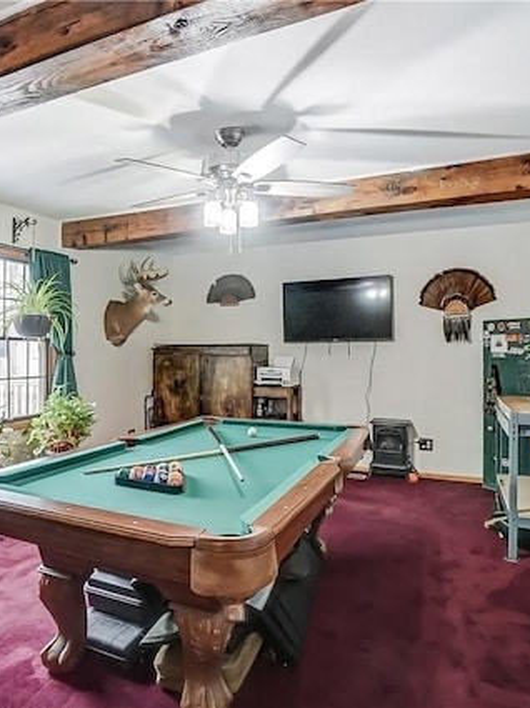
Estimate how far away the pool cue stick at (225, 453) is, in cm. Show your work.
Edges: (208, 423), (243, 482)
Actual size ≈ 36.3 cm
Size in pixels = √((243 − 208)² + (482 − 423)²) = 69 px
Focal length ≈ 500 px
Distance from the camera = focal length × actual size ÷ size in pixels = 500 × 36.3 ÷ 69 = 263.0 cm
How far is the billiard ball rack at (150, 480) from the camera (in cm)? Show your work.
Edges: (114, 476), (185, 482)
Actual size ≈ 29.3 cm
Size in pixels = √((185 − 114)² + (482 − 476)²) = 71 px
Distance from the camera = focal length × actual size ÷ size in pixels = 500 × 29.3 ÷ 71 = 206.3 cm
